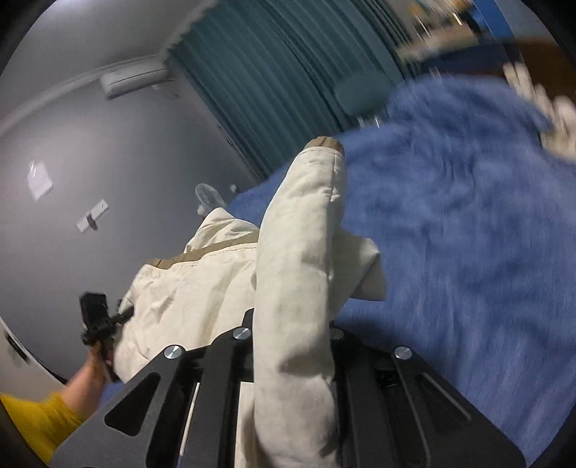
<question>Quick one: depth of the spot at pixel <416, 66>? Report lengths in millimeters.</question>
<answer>1255 millimeters</answer>
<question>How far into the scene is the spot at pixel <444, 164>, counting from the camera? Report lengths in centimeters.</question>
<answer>47.0 centimeters</answer>
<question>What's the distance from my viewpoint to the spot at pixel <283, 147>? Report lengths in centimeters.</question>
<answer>231.7 centimeters</answer>
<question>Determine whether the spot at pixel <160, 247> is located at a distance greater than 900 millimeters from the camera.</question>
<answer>Yes</answer>
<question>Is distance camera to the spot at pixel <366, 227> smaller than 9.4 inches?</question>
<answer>No</answer>
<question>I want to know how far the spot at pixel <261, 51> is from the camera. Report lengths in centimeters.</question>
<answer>162.7 centimeters</answer>
